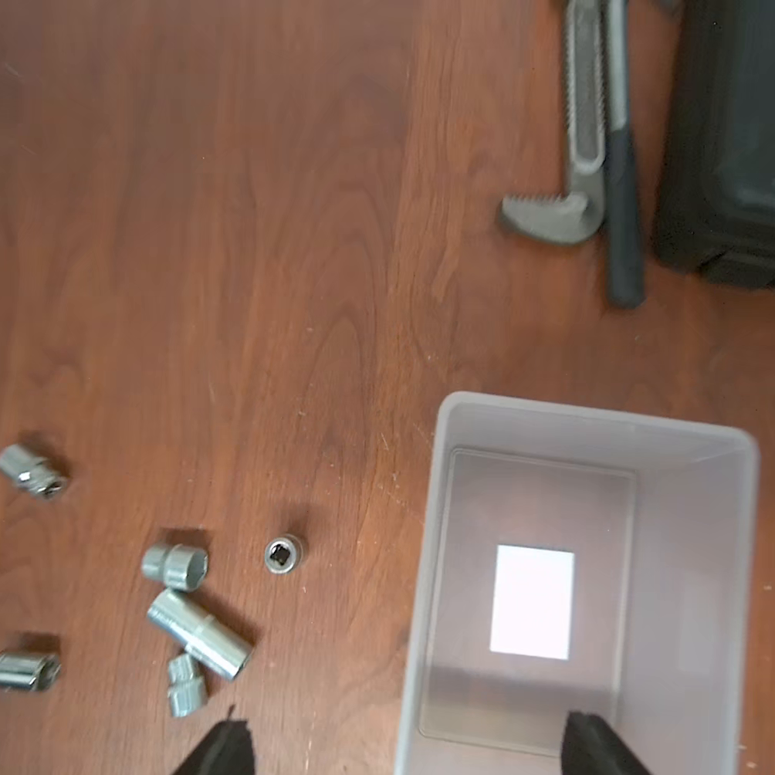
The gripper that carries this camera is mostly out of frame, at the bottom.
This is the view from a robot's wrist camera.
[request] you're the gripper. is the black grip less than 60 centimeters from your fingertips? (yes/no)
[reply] yes
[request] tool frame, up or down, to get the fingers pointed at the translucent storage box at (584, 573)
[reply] down
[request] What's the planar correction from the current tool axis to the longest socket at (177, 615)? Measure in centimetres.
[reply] left 11.0 centimeters / down 8.0 centimeters
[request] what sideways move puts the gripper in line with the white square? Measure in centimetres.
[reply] right 5.2 centimeters
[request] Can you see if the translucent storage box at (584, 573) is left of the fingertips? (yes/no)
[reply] no
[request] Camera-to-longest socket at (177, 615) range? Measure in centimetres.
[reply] 23.9 centimeters
